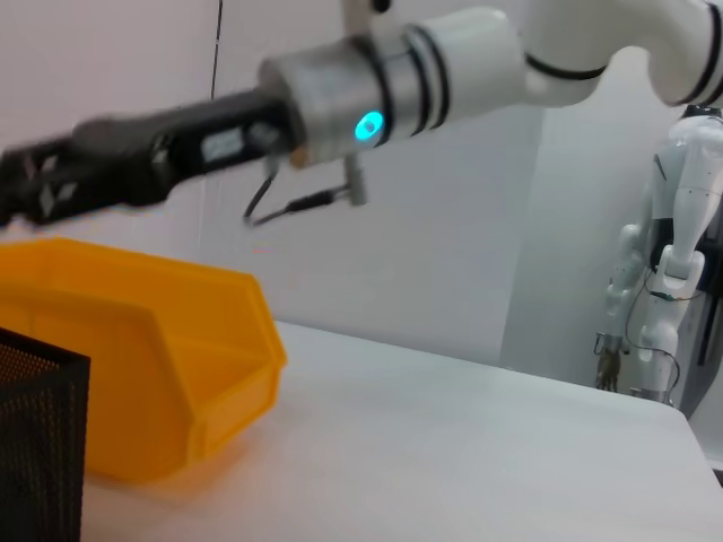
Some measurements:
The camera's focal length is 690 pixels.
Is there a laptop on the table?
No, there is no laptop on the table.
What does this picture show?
A white and black robot arm reaches over a white table holding a yellow-orange plastic bin and a black mesh container, with more white robotic equipment in the background on the right.
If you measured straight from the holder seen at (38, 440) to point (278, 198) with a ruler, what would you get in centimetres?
57.2
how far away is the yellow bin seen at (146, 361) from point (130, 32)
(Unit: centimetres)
42.0
